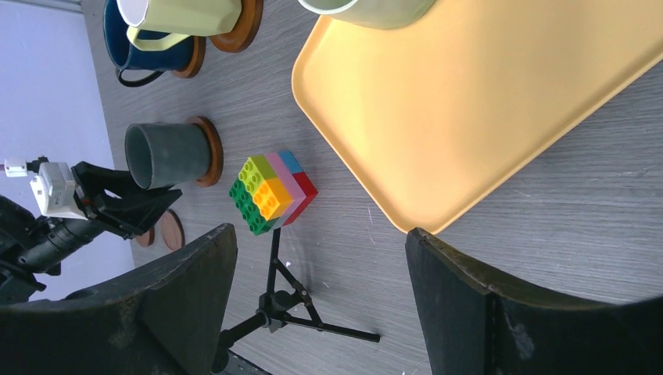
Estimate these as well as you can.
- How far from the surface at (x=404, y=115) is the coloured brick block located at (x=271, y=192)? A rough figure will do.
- 15 cm
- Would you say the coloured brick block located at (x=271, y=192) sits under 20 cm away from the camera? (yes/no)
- No
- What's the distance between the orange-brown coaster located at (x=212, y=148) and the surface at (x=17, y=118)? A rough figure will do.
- 56 cm
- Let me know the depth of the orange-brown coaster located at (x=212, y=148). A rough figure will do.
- 49 cm
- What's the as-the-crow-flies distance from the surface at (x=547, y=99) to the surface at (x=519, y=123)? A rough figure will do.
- 2 cm
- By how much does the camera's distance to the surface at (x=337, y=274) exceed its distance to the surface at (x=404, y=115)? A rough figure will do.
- 9 cm
